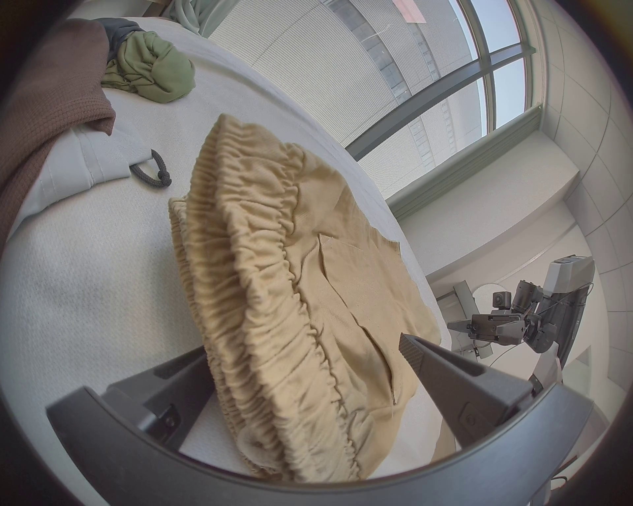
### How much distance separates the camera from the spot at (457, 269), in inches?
75.6 in

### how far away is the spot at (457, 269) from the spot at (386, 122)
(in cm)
205.9 cm

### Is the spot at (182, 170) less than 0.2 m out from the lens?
yes

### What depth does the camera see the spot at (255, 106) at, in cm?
24.2 cm

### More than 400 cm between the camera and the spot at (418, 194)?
no

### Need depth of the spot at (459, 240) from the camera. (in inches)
59.8 in

